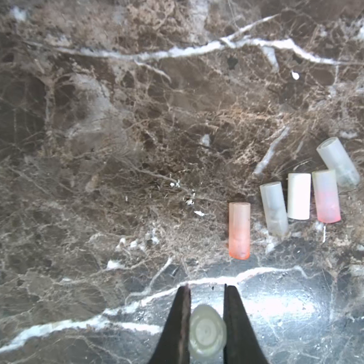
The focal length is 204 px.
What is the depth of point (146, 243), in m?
0.146
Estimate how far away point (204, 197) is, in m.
0.150
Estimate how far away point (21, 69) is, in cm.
13.0
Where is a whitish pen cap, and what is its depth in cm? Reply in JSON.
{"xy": [206, 336], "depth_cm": 6.5}
